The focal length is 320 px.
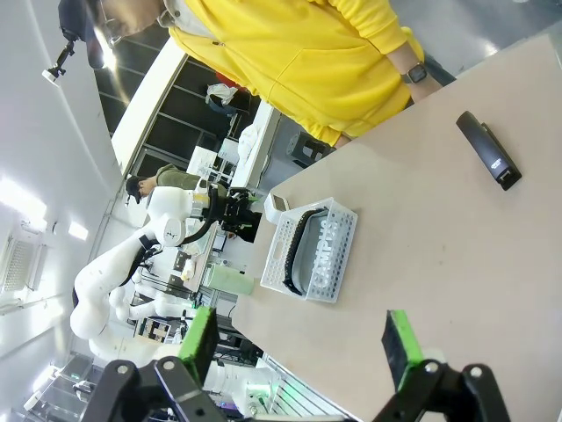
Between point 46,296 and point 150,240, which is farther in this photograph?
point 46,296

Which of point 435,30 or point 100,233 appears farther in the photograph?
point 100,233

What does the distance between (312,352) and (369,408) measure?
22.7cm

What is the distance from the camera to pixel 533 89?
0.32 meters

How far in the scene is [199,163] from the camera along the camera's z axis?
3.29 m

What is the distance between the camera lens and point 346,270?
0.64 m

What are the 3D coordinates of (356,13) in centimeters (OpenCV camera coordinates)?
(14.5, -39.6, 52.1)

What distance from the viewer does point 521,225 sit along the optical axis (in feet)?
1.01

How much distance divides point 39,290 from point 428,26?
4.56 m

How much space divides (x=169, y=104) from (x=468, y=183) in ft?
15.84

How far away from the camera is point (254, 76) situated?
738mm

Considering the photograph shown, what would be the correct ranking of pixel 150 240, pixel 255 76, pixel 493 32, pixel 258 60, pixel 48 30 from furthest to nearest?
pixel 48 30, pixel 493 32, pixel 150 240, pixel 255 76, pixel 258 60

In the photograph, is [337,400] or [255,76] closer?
[337,400]

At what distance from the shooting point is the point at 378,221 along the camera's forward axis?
0.59 metres

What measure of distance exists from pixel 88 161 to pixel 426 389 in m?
4.32

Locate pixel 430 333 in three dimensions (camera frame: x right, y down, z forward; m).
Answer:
(0.205, 0.159, 0.385)

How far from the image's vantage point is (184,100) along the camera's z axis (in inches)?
178.24

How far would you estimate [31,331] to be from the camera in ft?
8.20

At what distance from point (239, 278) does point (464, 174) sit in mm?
876

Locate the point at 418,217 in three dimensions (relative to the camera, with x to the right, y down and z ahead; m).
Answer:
(0.225, 0.000, 0.492)

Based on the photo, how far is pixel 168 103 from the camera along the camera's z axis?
4.46 meters

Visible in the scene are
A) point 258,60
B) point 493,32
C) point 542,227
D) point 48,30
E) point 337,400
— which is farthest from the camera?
point 48,30

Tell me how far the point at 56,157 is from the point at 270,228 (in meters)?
2.75
